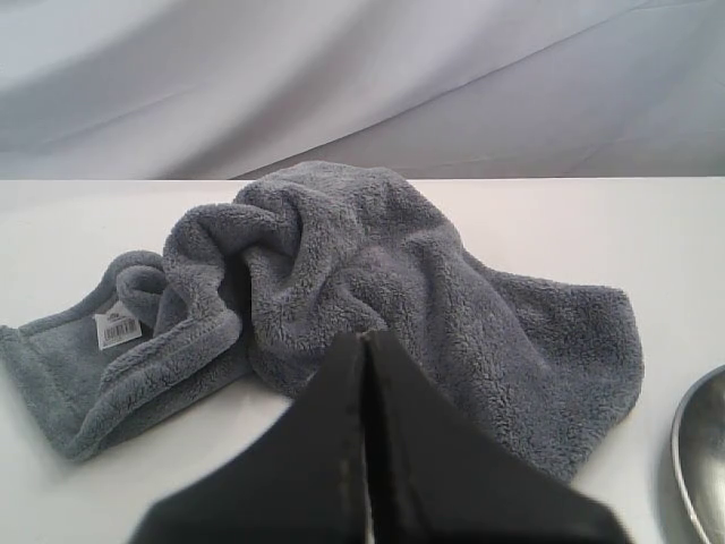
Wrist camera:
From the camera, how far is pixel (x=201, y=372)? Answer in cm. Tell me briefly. The z-distance from the camera to pixel (x=201, y=372) is 35.4 cm.
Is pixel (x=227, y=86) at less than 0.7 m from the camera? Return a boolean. false
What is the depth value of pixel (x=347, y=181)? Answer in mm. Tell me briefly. From where the picture was taken, pixel (x=347, y=181) is about 437 mm away.
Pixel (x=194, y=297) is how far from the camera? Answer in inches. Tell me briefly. The z-distance from the camera to pixel (x=194, y=297) is 14.0 in.
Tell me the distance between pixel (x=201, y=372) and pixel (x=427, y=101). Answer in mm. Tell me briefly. A string stretched from pixel (x=201, y=372) to pixel (x=427, y=101) would measure 844 mm.
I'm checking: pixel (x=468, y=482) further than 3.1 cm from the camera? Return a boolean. true
